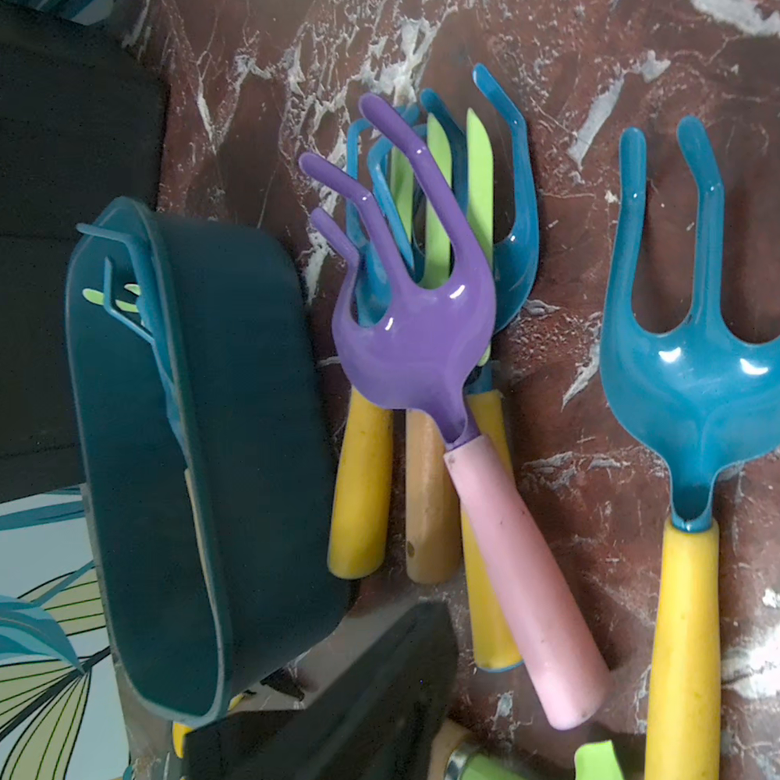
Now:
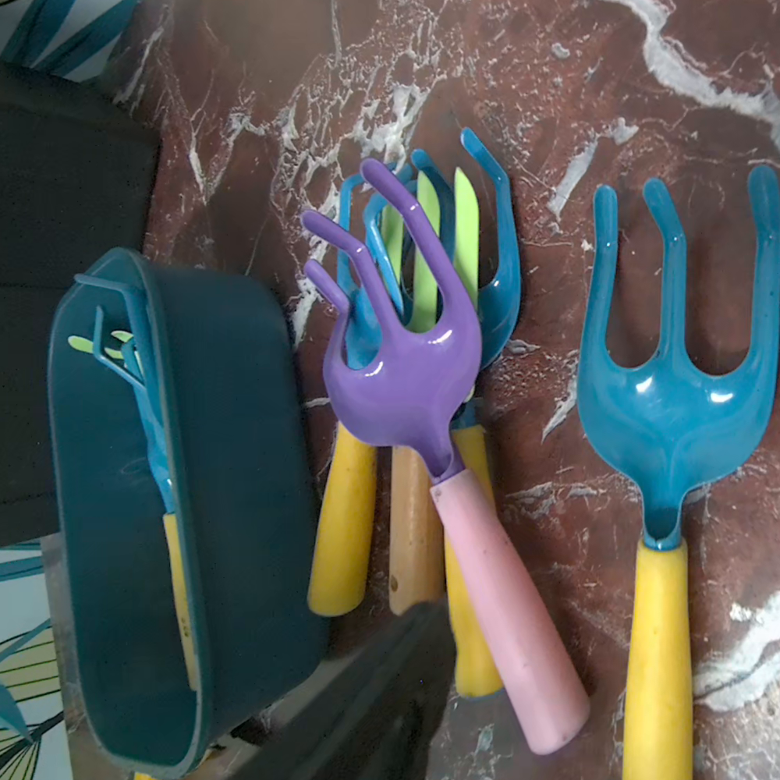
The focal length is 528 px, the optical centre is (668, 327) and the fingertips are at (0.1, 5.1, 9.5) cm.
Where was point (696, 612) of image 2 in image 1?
[726, 595]
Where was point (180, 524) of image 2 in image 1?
[195, 481]
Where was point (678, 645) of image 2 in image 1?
[707, 631]
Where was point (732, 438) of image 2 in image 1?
[772, 414]
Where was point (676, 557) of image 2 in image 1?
[706, 539]
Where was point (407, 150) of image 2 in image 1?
[417, 92]
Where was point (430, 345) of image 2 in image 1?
[442, 304]
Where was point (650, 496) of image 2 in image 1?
[679, 473]
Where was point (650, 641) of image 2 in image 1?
[676, 626]
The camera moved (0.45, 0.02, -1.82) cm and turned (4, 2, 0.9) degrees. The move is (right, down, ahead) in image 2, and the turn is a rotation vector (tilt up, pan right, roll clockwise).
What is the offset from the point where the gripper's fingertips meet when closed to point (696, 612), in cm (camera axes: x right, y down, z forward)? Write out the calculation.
In image 1: (726, 595)
Lens distortion: small, but non-square pixels can throw off triangulation
Estimated depth ≈ 19.3 cm
Right of the camera ≈ 1.0 cm
Down from the camera ≈ 9.7 cm
Offset = (right, down, depth) - fingertips = (1.0, 9.7, 19.3) - (0.1, 5.1, 9.5) = (0.9, 4.6, 9.8) cm
Is that point where the fingertips would close? no
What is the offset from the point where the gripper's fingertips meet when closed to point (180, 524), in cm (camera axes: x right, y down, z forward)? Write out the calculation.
In image 1: (195, 481)
Lens distortion: small
With the camera's turn undone = (195, 481) rotated by (-4, -2, -0.9) degrees = (151, 536)
Disparity in x = 151 - 180 = -29 px
Pixels from centre = 151 - 668 = -517 px
Depth = (focal length * move right - pixels from centre * move ahead) / disparity = (528 * 0.45 - (-517) * (-1.82)) / (-29) = (237.6 - 940.94) / (-29) = -703.34 / (-29) = 24.3 cm
Right of the camera ≈ -22.5 cm
Down from the camera ≈ 8.5 cm
Offset = (right, down, depth) - fingertips = (-22.5, 8.5, 24.3) - (0.1, 5.1, 9.5) = (-22.6, 3.4, 14.8) cm
Is that point where the fingertips would close? no
